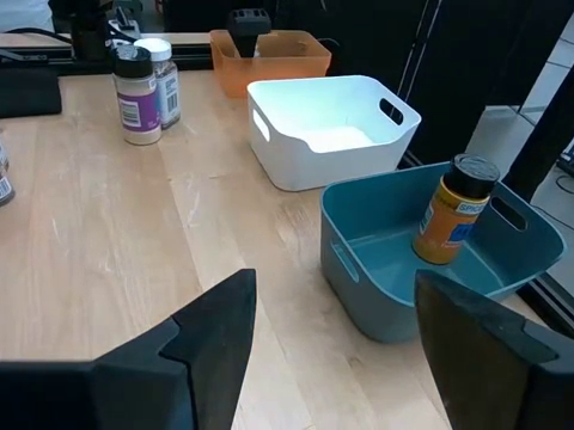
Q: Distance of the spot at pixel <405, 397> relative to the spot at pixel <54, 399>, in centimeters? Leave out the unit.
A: 31.3
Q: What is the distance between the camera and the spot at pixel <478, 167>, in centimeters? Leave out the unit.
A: 34.5
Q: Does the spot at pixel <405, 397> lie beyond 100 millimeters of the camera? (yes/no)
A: Yes
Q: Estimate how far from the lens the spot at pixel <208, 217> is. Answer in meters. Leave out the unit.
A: 0.422
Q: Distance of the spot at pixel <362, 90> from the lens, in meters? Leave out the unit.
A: 0.551
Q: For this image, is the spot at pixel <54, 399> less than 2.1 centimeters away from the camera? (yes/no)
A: No
